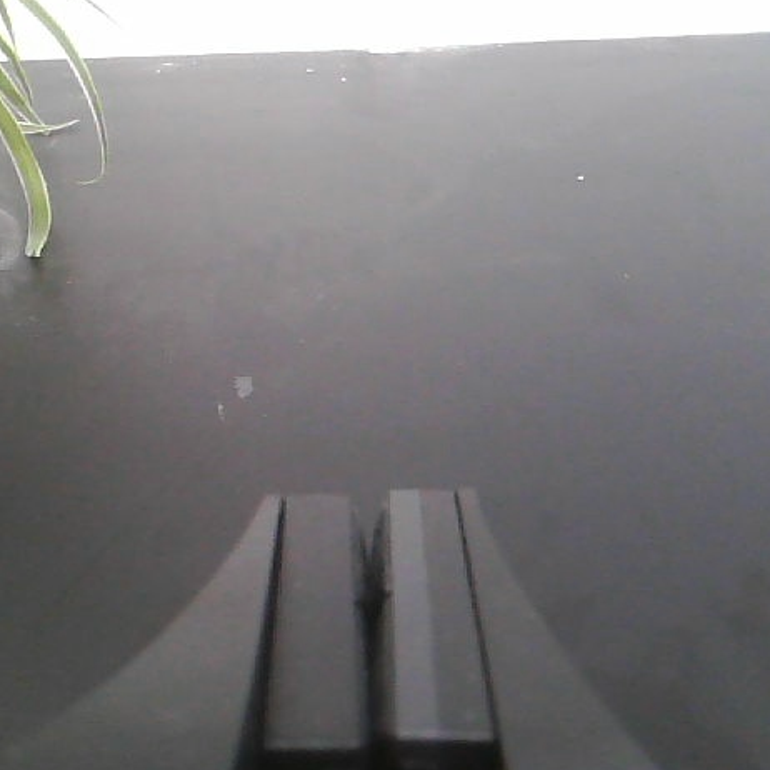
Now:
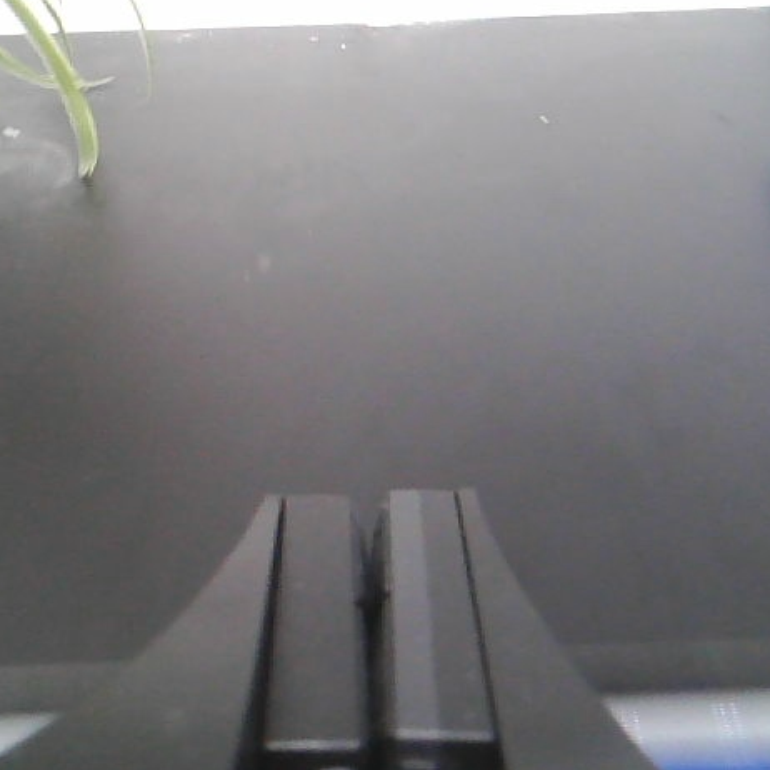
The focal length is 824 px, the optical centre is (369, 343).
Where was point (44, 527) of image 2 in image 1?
out of view
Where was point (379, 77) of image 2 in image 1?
[385, 119]
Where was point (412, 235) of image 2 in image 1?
[432, 344]
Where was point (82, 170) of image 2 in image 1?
[30, 248]
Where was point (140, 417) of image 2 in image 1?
[71, 650]
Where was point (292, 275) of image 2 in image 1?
[282, 405]
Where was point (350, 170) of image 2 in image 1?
[354, 247]
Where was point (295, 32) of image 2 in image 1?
[289, 61]
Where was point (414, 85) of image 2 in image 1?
[425, 130]
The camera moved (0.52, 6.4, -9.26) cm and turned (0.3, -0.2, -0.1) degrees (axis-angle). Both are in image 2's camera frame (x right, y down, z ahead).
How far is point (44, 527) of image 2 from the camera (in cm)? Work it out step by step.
Match in image 1: out of view, so can't triangulate
Depth: about 29.8 cm
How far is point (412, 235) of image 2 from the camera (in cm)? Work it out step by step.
Match in image 1: (432, 344)
Lens distortion: small
With the camera's turn undone = (432, 344) rotated by (-0.3, 0.2, 0.1) degrees = (435, 348)
Shift in y = 348 - 235 = 113 px
Pixels from centre = 348 - 343 = 5 px
Depth = (focal length * move down - pixels from centre * move ahead) / shift = (824 * 6.4 - 5 * (-9.26)) / 113 = (5273.6 - (-46.3)) / 113 = 5319.9 / 113 = 47.1 cm
